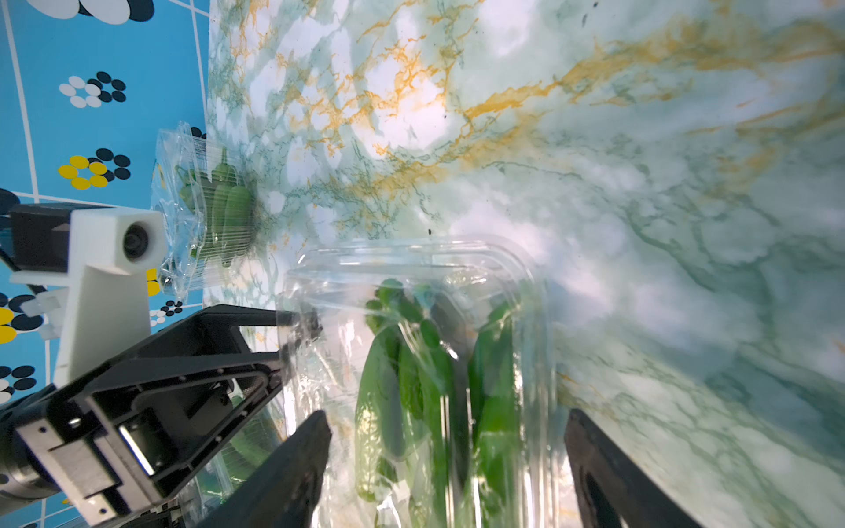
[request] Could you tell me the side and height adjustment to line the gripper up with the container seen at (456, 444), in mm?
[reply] right: 7 millimeters / down: 18 millimeters
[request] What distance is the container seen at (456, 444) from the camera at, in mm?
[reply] approximately 109 millimeters
